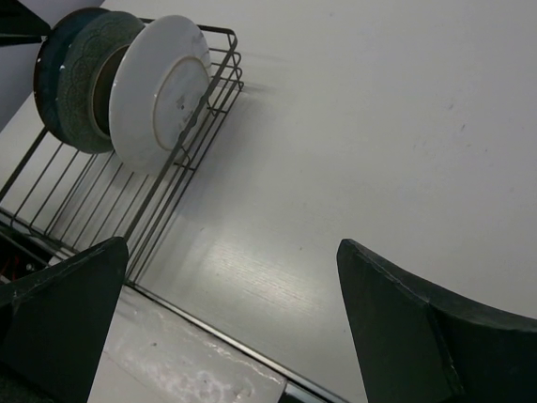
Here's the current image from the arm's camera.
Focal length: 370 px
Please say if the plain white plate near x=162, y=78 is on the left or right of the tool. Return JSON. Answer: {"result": "left"}
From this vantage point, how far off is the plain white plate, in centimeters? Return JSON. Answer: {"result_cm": 44.0}
